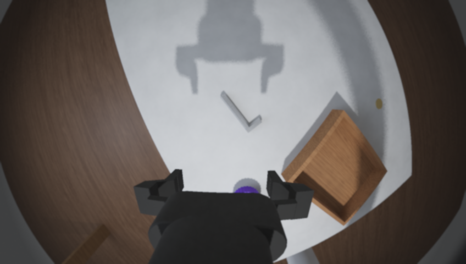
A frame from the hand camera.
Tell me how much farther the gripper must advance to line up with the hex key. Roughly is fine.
about 102 mm
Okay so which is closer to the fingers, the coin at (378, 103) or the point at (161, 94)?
the point at (161, 94)
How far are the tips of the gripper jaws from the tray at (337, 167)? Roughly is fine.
about 224 mm
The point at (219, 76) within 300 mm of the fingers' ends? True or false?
true
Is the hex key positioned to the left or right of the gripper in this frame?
right
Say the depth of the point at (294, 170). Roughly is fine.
about 243 mm
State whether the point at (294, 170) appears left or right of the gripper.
right
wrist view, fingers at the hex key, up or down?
up
